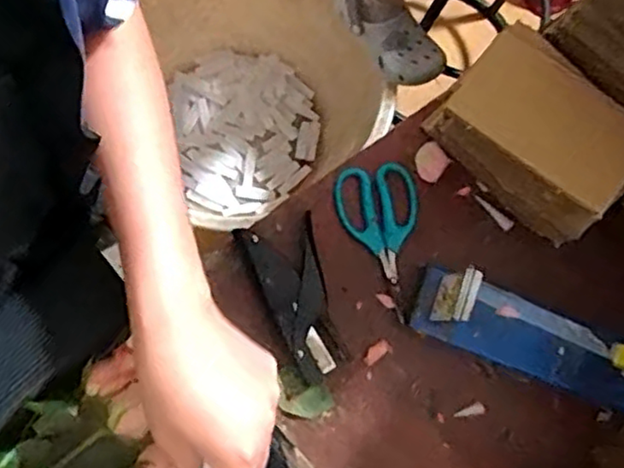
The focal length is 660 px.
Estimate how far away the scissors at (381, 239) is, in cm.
61.7
